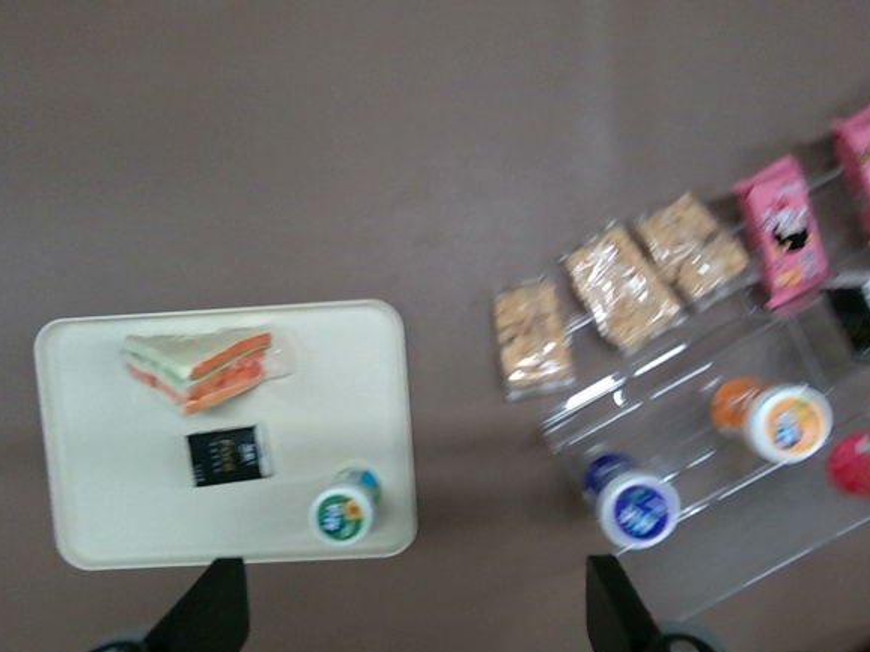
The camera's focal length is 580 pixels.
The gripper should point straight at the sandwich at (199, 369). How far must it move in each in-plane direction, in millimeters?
Left 218mm / up 2mm.
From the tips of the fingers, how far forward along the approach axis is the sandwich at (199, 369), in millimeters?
352mm.
